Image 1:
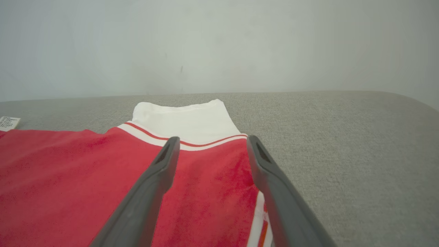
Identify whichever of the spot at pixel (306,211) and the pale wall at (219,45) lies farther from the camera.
the pale wall at (219,45)
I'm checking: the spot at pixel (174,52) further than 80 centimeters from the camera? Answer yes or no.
no
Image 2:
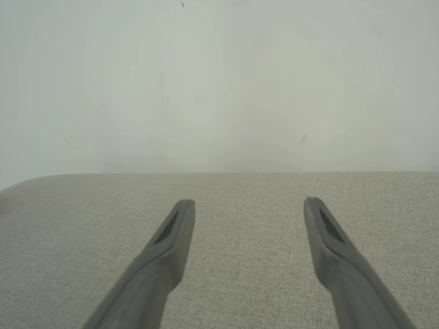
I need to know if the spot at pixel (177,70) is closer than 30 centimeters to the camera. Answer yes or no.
no
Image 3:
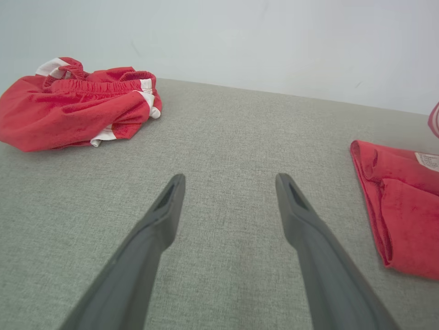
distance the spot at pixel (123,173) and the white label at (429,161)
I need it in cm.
32 centimeters
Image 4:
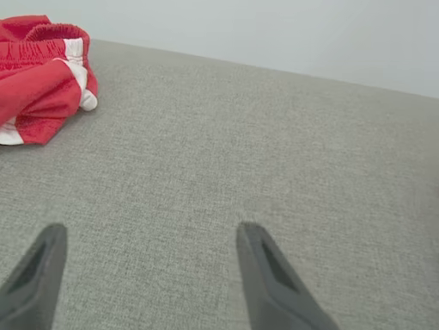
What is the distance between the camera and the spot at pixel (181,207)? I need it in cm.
23 centimeters
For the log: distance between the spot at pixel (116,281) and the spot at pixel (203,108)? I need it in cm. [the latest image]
18 centimeters
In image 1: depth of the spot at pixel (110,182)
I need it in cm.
15 centimeters
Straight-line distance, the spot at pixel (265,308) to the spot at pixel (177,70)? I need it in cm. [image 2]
47 centimeters
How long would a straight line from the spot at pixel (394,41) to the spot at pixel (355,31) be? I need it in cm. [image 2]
6 centimeters
